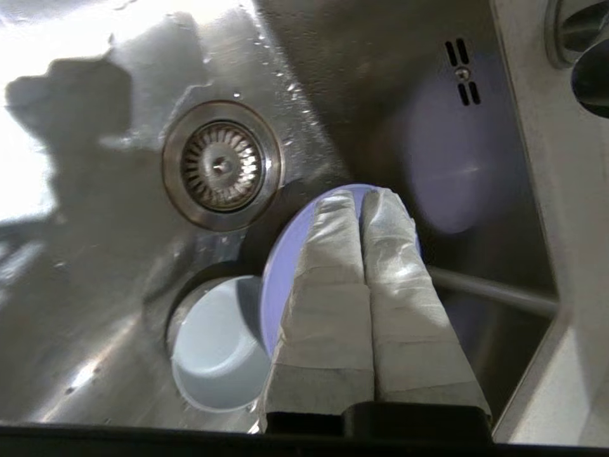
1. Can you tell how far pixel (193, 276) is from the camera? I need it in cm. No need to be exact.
Around 37 centimetres.
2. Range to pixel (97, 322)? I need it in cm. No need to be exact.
Close to 33 centimetres.
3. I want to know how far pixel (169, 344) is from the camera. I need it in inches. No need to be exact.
14 inches or so.
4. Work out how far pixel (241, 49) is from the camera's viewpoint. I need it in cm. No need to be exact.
It's roughly 39 centimetres from the lens.
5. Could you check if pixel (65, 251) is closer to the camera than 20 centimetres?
nope
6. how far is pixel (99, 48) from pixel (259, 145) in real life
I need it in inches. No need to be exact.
Around 6 inches.
